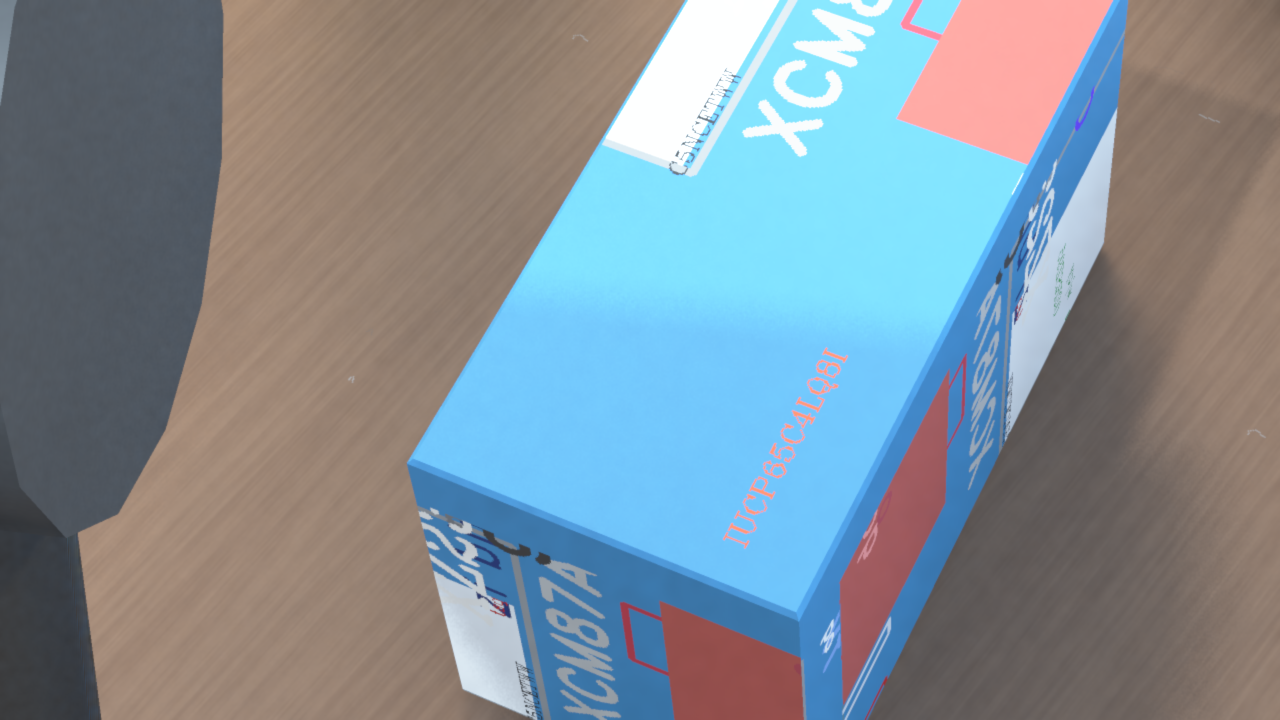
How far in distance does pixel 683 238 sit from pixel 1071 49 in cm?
7.1

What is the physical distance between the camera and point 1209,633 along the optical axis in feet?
1.776

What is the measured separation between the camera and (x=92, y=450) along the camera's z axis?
0.966 ft

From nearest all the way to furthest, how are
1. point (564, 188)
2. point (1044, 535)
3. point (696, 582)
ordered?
point (696, 582)
point (1044, 535)
point (564, 188)

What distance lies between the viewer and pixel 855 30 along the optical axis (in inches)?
20.36

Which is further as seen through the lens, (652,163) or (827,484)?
(652,163)

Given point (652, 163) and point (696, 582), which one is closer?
point (696, 582)

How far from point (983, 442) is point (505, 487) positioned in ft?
0.341

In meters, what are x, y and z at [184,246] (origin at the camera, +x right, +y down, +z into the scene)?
(-0.045, -0.011, 0.317)

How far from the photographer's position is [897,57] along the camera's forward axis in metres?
0.514

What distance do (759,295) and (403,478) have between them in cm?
10.2

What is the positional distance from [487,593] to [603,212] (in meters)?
0.063

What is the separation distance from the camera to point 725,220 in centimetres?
49.9

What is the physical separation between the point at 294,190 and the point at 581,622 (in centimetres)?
14.0

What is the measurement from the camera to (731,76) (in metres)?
0.514

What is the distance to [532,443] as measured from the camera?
47.9cm

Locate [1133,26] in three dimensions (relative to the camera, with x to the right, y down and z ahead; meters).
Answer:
(0.094, -0.064, 0.611)

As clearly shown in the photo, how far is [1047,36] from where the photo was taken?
51.4 centimetres

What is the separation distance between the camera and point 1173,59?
1.989ft

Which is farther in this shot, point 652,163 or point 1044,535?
point 1044,535

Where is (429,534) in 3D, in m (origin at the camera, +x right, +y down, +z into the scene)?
(-0.033, 0.027, 0.497)

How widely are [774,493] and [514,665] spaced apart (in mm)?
73

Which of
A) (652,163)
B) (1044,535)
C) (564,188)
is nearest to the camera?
(652,163)
